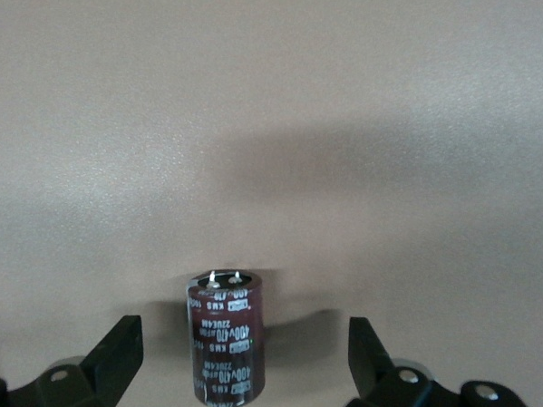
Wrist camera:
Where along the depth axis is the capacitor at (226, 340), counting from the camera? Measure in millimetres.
About 128 mm from the camera.
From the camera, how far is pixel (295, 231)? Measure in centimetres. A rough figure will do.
It's 15 cm away.
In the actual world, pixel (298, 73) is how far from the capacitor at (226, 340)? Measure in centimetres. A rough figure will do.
It comes to 11 cm.
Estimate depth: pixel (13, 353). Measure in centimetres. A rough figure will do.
Close to 16 cm.
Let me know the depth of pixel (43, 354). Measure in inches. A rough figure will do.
I'd estimate 6 in.
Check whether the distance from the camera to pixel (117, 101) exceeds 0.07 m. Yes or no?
yes
